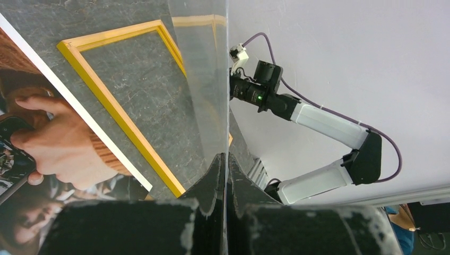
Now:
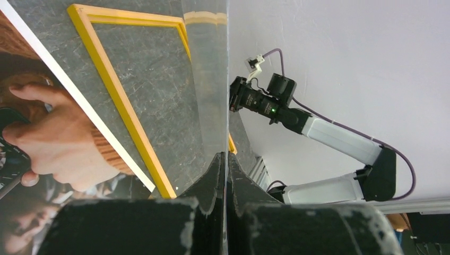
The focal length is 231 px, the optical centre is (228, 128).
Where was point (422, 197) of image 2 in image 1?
[420, 187]
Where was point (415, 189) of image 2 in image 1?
[412, 180]
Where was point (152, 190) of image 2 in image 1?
[149, 189]
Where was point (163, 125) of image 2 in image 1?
[158, 130]
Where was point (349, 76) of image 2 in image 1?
[337, 73]
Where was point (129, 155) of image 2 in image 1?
[126, 157]
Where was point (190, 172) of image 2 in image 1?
[187, 173]
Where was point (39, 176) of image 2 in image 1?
[44, 176]
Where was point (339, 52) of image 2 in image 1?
[325, 51]
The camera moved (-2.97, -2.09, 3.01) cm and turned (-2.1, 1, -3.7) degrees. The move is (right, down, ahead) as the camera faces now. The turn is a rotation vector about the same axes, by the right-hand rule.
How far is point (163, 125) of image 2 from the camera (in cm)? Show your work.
In image 1: (158, 130)
Lens distortion: small
Corrected for the turn = (158, 130) rotated by (2.1, -1, 3.7) degrees = (154, 117)
Shift in x = 154 - 163 = -9 px, too small to triangulate
Depth by eye ≈ 50.4 cm
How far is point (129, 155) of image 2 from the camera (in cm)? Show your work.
In image 1: (126, 157)
Lens distortion: small
Corrected for the turn = (126, 157) rotated by (2.1, -1, 3.7) degrees = (120, 142)
Shift in y = 142 - 155 = -13 px
Pixels from centre = 142 - 128 = 14 px
Depth = (focal length · move down - pixels from centre · move ahead) / shift = (231 · (-2.09) - 14 · 3.01) / (-13) = (-482.79 - 42.14) / (-13) = -524.93 / (-13) = 40.4 cm
